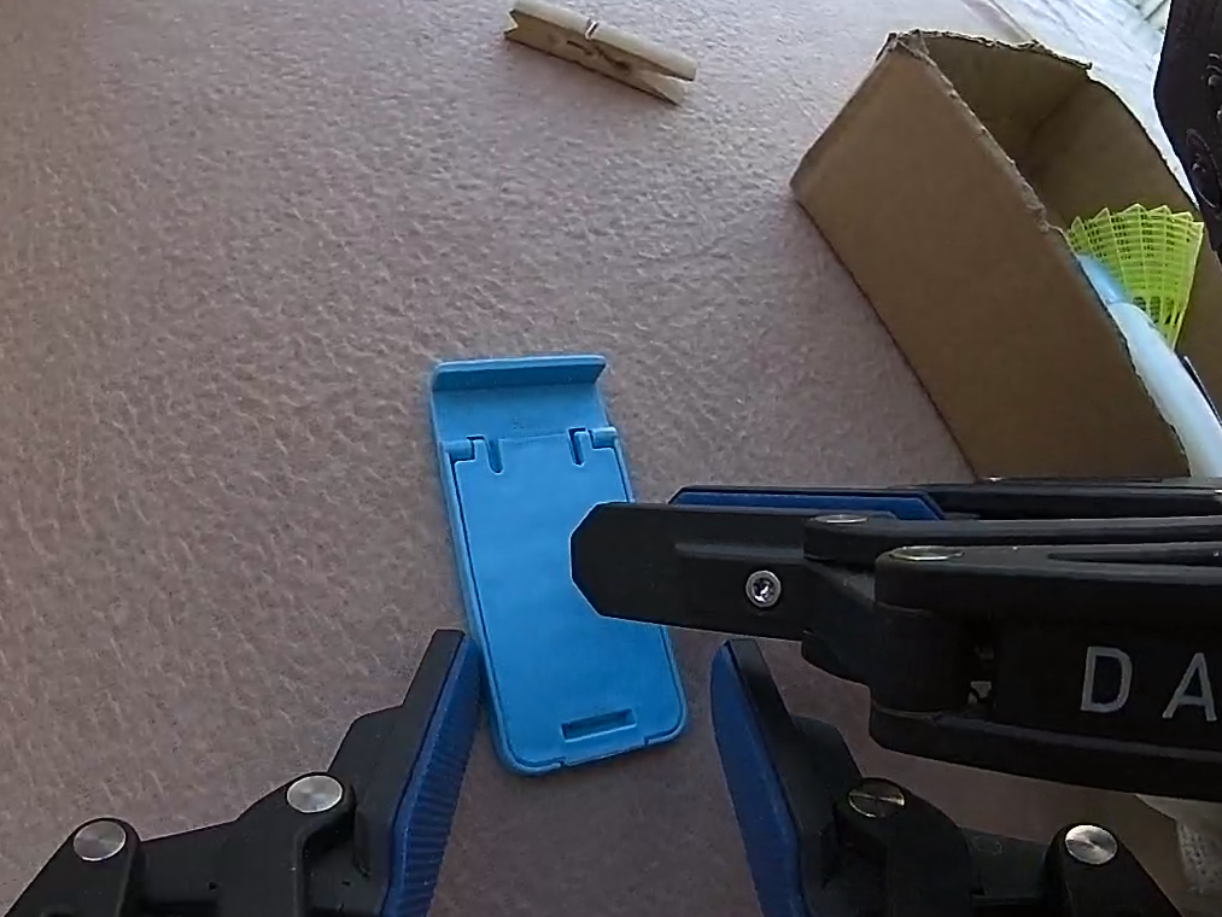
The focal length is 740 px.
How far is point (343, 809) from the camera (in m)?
0.073
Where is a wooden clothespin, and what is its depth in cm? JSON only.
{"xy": [598, 52], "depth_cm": 20.1}
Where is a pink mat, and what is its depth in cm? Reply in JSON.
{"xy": [110, 360], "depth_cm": 12.5}
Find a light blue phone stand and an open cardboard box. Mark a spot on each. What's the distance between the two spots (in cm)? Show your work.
Light blue phone stand: pixel (556, 565), depth ≈ 13.6 cm
Open cardboard box: pixel (942, 215), depth ≈ 16.9 cm
Gap across the image ≈ 12.6 cm
Depth gap = 16.9 - 13.6 = 3.3 cm
Distance = sqrt(gap across the image^2 + depth gap^2) = sqrt(12.6^2 + 3.3^2) = 13.0 cm
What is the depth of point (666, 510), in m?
0.116
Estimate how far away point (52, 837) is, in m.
0.089
